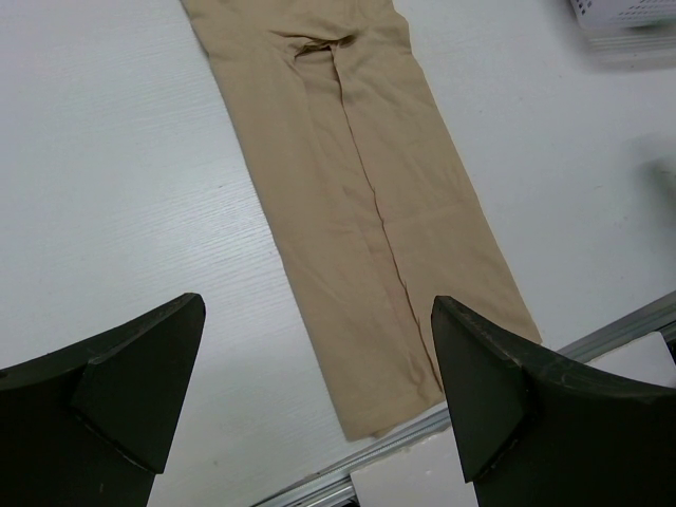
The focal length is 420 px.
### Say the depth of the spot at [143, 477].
106 millimeters

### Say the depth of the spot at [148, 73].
432 millimeters

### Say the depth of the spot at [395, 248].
443 millimeters

